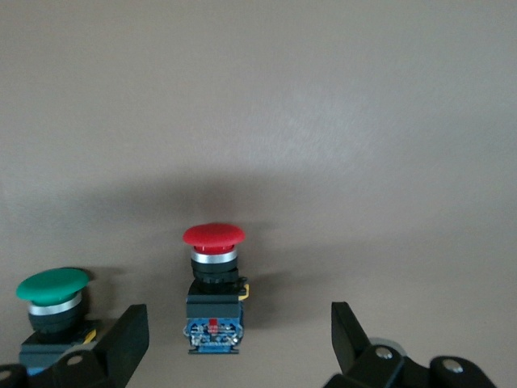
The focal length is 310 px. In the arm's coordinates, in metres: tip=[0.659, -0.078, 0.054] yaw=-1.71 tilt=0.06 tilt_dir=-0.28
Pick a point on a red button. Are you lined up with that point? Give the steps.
Red button: pixel (212, 283)
Where the gripper would land: (243, 280)
Error right in the picture ≈ -0.019 m
Error up in the picture ≈ 0.002 m
Picture right, in the arm's axes = (cos(yaw), sin(yaw)) = (cos(-1.71), sin(-1.71)) = (-0.139, -0.990)
Picture up, in the arm's axes = (-sin(yaw), cos(yaw)) = (0.990, -0.139)
Move = error right * picture right + error up * picture up = -0.019 * (-0.139, -0.990) + 0.002 * (0.990, -0.139) = (0.005, 0.019) m
New position = tip + move = (0.659, -0.078) + (0.005, 0.019) = (0.664, -0.059) m
Length of the move = sqrt(0.005^2 + 0.019^2) = 0.01965 m
Lined up (within 0.02 m)? 0.01965 < 0.02, so yes
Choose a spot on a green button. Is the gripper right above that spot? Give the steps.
Green button: pixel (53, 300)
Where the gripper would land: (243, 280)
Error right in the picture ≈ -0.120 m
Error up in the picture ≈ -0.007 m
Picture right, in the arm's axes = (cos(yaw), sin(yaw)) = (cos(-1.71), sin(-1.71)) = (-0.139, -0.990)
Picture up, in the arm's axes = (-sin(yaw), cos(yaw)) = (0.990, -0.139)
Move = error right * picture right + error up * picture up = -0.120 * (-0.139, -0.990) + (-0.007) * (0.990, -0.139) = (0.010, 0.120) m
New position = tip + move = (0.659, -0.078) + (0.010, 0.120) = (0.669, 0.042) m
Length of the move = sqrt(0.010^2 + 0.120^2) = 0.120 m
Lined up (within 0.02 m)? 0.120 >= 0.02, so no
